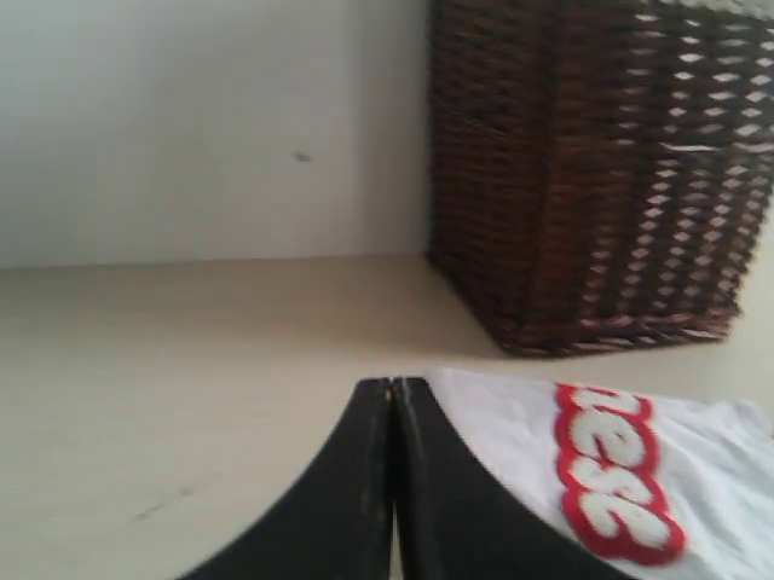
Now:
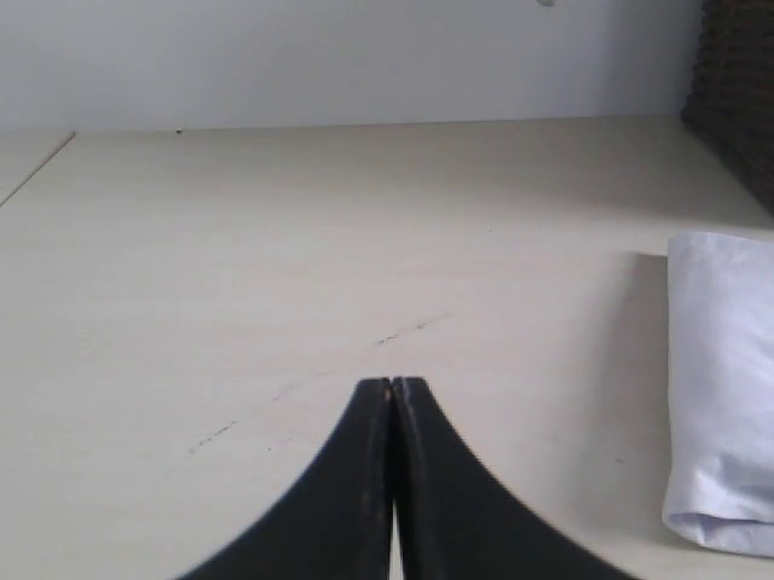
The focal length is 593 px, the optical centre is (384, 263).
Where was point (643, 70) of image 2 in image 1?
[393, 218]
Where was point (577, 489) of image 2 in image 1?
out of view
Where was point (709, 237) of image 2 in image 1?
[446, 372]
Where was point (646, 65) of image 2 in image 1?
[394, 214]
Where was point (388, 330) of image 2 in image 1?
[150, 501]
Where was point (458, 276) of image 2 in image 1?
[228, 428]
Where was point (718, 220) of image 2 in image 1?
[457, 351]
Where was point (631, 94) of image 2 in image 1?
[385, 238]
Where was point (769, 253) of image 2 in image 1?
[491, 383]
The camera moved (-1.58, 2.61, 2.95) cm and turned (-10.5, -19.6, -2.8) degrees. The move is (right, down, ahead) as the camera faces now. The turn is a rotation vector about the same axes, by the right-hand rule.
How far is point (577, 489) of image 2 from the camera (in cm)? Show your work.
In image 1: out of view, so can't triangulate
Estimated depth ≈ 29.4 cm
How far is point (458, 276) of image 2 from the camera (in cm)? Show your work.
In image 1: (228, 428)
Lens distortion: small
Without the rotation = (228, 428) rotated by (10.5, 19.6, 2.8) degrees = (432, 309)
Disparity in y = 309 − 276 = 33 px
Pixels from centre = 309 − 263 = 46 px
Depth = (focal length × move down − pixels from centre × move ahead) ÷ disparity = (593 × 2.61 − 46 × 2.95) ÷ 33 = (1547.73 − 135.7) ÷ 33 = 1412.03 ÷ 33 = 42.8 cm
